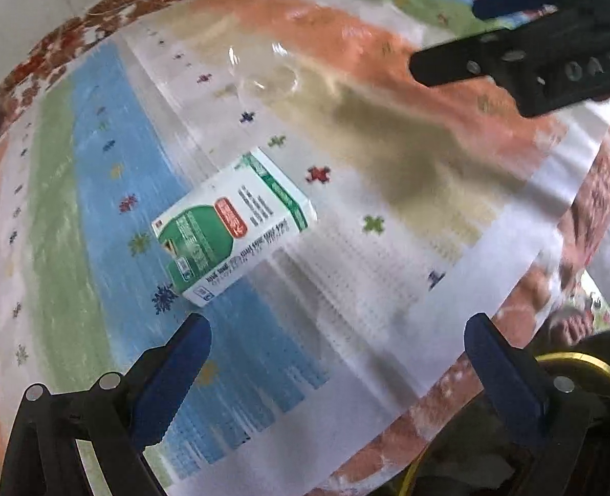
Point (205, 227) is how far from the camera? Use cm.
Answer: The camera sees point (205, 227) at a depth of 19.6 centimeters.
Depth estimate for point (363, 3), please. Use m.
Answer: In this image, the depth of point (363, 3) is roughly 0.386 meters.
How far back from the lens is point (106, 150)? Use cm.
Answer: The distance between the lens and point (106, 150) is 31.1 centimeters.
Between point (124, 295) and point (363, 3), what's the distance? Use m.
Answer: As the crow flies, point (124, 295) to point (363, 3) is 0.512 meters.
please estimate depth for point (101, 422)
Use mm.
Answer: Seen from the camera, point (101, 422) lies at a depth of 56 millimeters.
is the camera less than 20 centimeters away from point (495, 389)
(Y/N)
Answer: Y
